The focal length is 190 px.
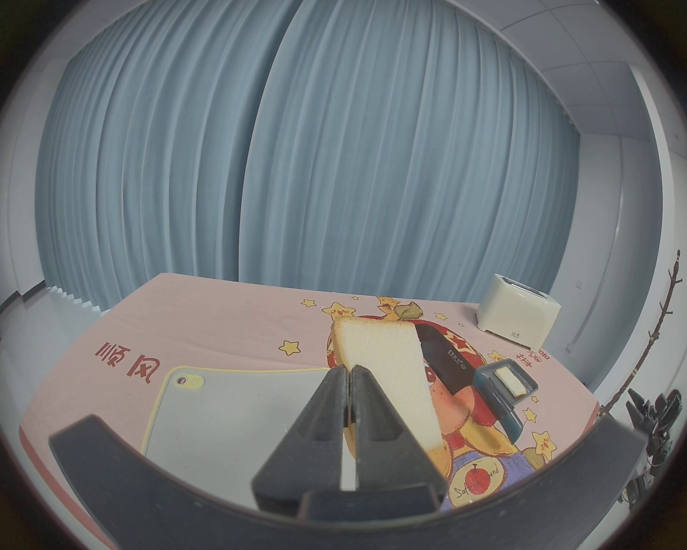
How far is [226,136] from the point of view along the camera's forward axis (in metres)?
0.68

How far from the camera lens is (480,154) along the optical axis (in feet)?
2.98

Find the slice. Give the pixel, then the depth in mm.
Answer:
[387,357], 94 mm

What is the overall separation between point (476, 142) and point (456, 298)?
111.1cm

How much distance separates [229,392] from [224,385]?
0.046 ft

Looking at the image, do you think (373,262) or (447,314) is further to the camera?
(373,262)

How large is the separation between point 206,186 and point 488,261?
192.0 cm

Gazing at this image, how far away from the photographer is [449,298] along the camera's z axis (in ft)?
4.25

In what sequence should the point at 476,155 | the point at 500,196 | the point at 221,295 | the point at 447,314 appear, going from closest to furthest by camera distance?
the point at 221,295 → the point at 447,314 → the point at 476,155 → the point at 500,196

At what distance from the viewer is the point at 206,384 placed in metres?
0.20

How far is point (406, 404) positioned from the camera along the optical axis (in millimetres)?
81

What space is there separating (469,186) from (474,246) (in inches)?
16.92

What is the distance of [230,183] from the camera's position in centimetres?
76.8

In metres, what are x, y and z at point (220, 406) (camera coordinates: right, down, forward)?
(-0.152, 0.164, 0.177)

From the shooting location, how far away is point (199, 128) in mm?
631

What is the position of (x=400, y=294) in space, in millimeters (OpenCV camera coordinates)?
(374, 126, 1199)

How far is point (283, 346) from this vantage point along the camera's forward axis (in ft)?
1.02

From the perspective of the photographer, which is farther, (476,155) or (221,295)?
(476,155)
